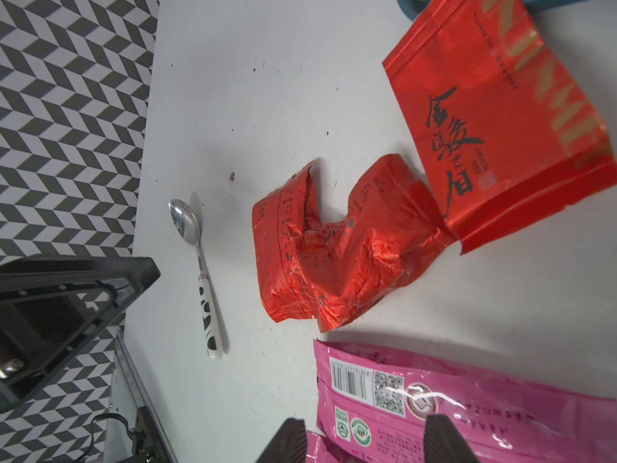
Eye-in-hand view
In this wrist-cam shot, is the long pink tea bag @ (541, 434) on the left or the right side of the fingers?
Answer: Right.
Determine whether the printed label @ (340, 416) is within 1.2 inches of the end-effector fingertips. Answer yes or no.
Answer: No.
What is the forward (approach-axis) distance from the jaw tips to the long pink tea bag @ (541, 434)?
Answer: 5 millimetres.
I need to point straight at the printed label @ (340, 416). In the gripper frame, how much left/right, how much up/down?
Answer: Left 5 millimetres and down 53 millimetres.
